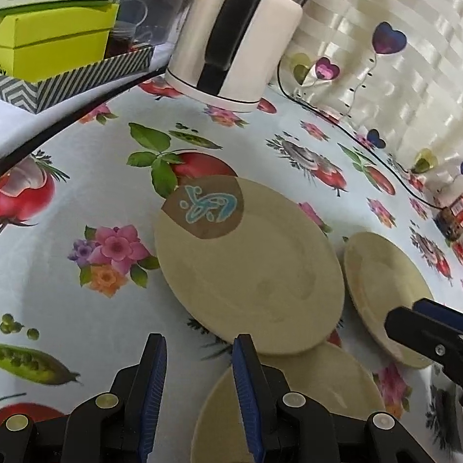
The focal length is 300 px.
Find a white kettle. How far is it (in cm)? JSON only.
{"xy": [246, 10], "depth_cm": 20.6}
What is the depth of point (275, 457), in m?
0.066
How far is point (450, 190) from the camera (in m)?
0.463
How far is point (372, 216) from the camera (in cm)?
33.2
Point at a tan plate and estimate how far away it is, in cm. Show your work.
Location: (243, 258)
Edge pixels: (173, 191), (325, 338)
Apparent size = √((325 - 173)² + (338 - 191)²) = 211 px
Actual size ≈ 14.5 cm
Distance from the camera = focal length · actual size / apparent size = 300 · 14.5 / 211 = 20.6 cm
